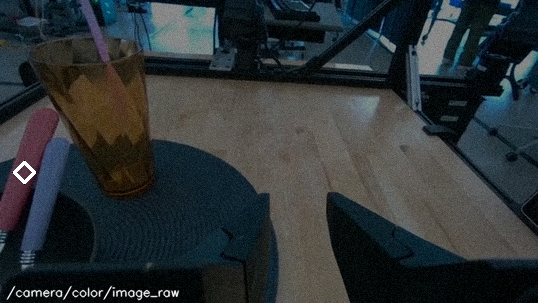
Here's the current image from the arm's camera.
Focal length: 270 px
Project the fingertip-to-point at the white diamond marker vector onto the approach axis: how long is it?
Around 9.1 centimeters forward.

